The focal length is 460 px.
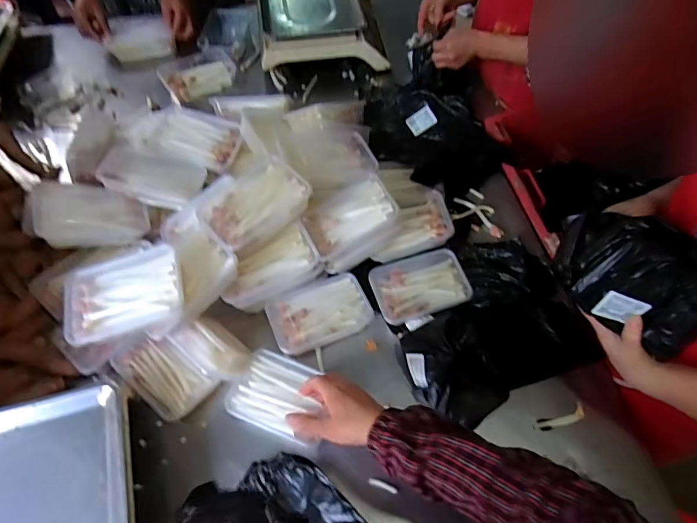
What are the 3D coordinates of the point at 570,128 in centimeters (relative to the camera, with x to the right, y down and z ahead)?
(63.8, -38.1, 127.7)

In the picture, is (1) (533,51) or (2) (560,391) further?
(1) (533,51)

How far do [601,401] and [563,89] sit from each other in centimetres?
92.5

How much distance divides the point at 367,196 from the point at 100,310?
435 millimetres

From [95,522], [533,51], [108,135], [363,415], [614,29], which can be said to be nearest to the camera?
[363,415]

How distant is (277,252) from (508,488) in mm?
488

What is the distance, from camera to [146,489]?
684 mm

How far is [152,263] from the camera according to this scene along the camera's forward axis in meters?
0.677

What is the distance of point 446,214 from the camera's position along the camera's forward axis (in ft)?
2.755

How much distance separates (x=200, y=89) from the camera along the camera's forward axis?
112.0cm

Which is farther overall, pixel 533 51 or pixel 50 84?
pixel 533 51

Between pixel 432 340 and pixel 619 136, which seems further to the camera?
pixel 619 136

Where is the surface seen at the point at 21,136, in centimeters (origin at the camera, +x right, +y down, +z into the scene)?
(-68.8, -26.0, 105.8)

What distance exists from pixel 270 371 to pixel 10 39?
3.227 ft

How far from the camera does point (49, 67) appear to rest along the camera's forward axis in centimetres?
116.8

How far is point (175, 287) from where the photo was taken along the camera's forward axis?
0.647 meters

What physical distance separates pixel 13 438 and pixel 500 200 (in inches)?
35.54

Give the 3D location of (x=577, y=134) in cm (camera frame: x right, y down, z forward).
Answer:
(64.9, -35.7, 126.1)

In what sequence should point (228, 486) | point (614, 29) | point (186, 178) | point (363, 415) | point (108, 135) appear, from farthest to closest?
point (614, 29) → point (108, 135) → point (186, 178) → point (228, 486) → point (363, 415)

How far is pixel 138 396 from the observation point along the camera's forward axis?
2.411 ft

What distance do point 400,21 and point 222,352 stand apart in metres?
1.148

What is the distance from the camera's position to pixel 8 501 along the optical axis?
23.83 inches

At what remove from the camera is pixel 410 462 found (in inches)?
17.52
